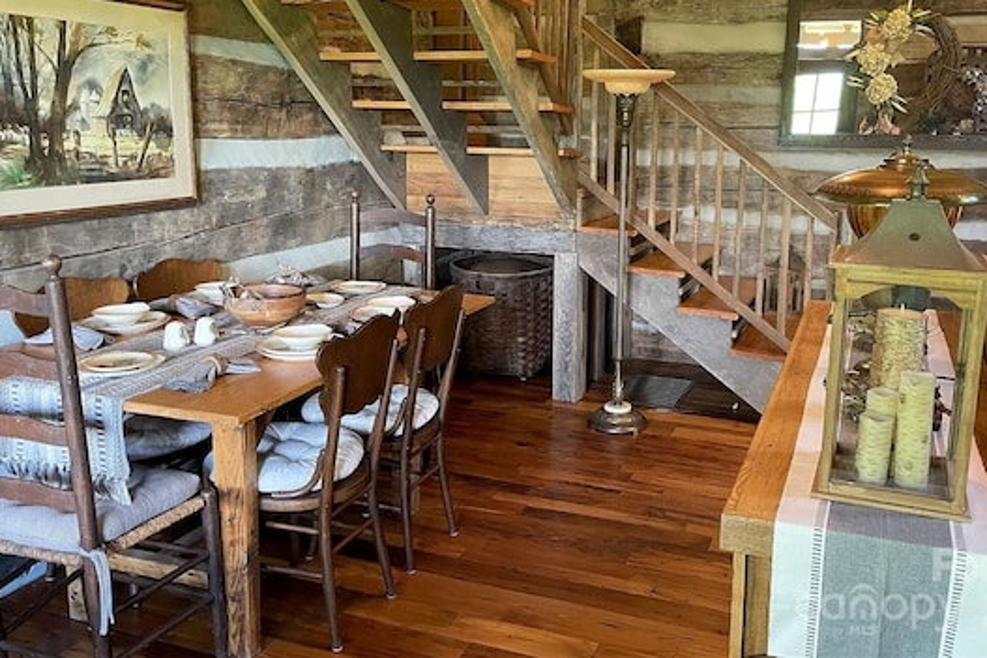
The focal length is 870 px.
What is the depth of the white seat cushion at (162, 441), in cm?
266.6
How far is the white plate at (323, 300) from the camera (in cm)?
318.9
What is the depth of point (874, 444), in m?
1.379
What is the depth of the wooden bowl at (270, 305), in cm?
276.4
